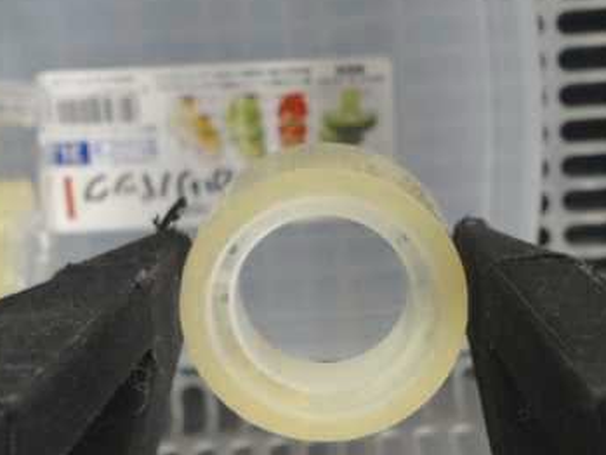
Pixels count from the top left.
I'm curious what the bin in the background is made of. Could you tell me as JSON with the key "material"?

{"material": "plastic"}

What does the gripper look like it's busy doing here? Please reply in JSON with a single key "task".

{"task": "gripping a roll of clear tape above a plastic bin"}

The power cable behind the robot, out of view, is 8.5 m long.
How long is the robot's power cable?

The power cable is 8.5 m long.

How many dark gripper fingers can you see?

There are two dark gripper fingers.

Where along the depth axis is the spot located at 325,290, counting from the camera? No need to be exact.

Approx. 372 mm

